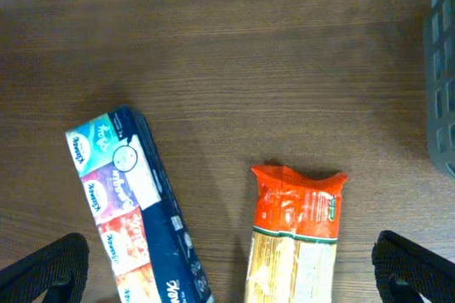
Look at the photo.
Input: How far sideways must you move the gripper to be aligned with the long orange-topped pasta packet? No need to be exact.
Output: 2 inches right
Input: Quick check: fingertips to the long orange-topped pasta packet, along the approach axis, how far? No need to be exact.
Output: 6 inches
